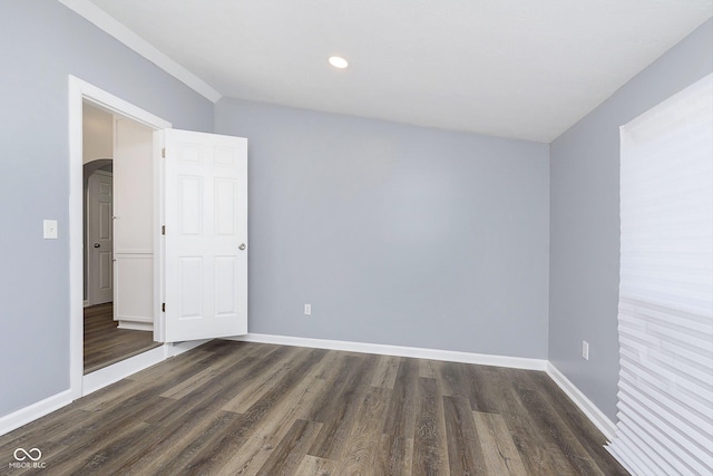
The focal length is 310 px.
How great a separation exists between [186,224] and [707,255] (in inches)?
142

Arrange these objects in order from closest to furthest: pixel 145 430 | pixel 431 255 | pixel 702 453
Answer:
pixel 702 453, pixel 145 430, pixel 431 255

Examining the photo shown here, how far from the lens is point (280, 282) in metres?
3.49

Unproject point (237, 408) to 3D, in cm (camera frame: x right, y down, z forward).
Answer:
(-83, 119, 216)

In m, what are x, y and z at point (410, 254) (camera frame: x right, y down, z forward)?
(0.56, 0.17, 3.21)

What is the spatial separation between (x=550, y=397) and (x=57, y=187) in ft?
12.7

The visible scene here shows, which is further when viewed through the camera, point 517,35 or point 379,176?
point 379,176

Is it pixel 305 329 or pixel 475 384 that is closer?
pixel 475 384

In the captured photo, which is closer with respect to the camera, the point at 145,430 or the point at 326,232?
the point at 145,430

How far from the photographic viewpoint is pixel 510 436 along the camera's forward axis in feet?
6.27

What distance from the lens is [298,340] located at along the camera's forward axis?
11.3 ft

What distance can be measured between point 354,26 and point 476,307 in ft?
8.59

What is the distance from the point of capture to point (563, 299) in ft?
8.64

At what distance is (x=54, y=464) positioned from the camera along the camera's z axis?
1.59 meters

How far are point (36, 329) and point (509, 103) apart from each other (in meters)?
3.57

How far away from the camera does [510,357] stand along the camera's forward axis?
9.91 feet

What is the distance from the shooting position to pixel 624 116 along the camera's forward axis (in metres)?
1.83

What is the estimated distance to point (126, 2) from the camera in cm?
214

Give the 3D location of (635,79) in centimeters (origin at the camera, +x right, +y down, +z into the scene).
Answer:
(157, -89, 174)

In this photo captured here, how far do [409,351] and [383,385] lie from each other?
724 millimetres

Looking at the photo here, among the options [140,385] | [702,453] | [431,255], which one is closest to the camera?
[702,453]

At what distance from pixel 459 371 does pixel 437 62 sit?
2.58 metres

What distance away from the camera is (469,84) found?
2148 millimetres
